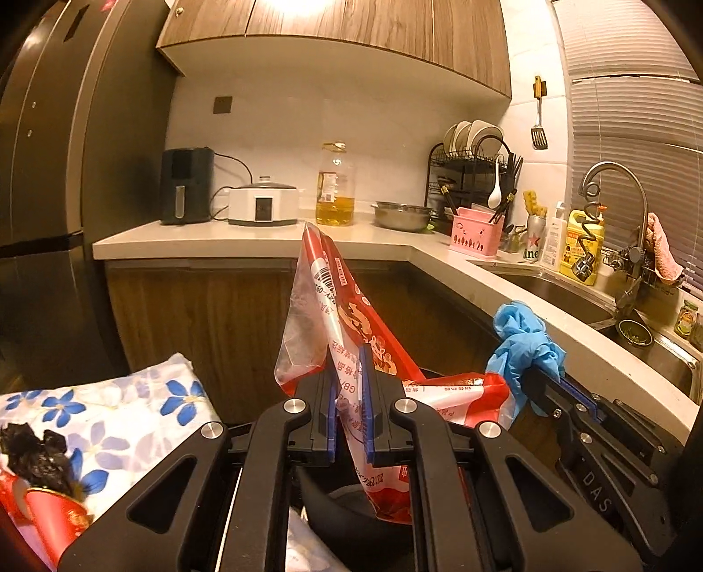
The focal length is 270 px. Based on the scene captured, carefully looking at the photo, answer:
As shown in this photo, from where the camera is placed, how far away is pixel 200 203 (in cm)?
89.3

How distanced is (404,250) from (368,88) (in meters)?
0.92

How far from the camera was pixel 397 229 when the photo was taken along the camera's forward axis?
111.7cm

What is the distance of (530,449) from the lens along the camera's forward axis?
1.055ft

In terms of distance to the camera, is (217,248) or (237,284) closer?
(217,248)

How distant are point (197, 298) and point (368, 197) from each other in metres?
0.90

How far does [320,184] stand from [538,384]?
1.02 metres

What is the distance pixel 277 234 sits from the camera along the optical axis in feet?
2.47

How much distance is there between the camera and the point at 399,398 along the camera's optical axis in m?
0.09

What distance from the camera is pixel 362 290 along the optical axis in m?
0.81

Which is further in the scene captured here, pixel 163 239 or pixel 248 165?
pixel 248 165

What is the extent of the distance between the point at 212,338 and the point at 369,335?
0.74 meters

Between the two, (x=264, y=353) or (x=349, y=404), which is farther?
(x=264, y=353)

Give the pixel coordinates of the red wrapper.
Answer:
[351, 320]

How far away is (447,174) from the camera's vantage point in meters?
1.27

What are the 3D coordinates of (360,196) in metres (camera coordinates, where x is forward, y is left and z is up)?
(1.245, -0.051, 0.435)

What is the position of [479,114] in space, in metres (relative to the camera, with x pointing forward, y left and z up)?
(1.106, -0.689, 0.922)

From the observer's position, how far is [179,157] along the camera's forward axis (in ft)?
2.62
